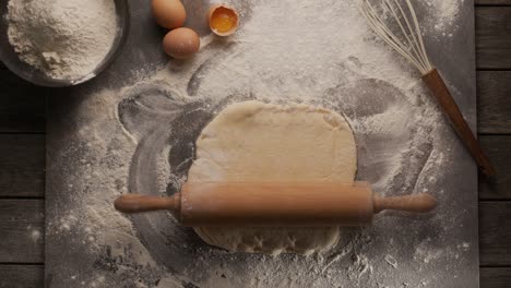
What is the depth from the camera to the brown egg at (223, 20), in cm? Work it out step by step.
Opposite edges: (223, 4), (223, 36)
True span across the line of sight ≈ 6.6 cm
Span in pixels = 36 - 4 = 32 px
Focal length ≈ 640 px
Distance = focal length * true span / span in pixels = 640 * 6.6 / 32 = 132.0 cm
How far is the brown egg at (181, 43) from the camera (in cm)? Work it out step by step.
Opposite edges: (162, 42), (200, 42)
True span across the line of sight ≈ 7.5 cm
Span in pixels = 200 - 162 = 38 px
Distance = focal length * true span / span in pixels = 640 * 7.5 / 38 = 126.3 cm
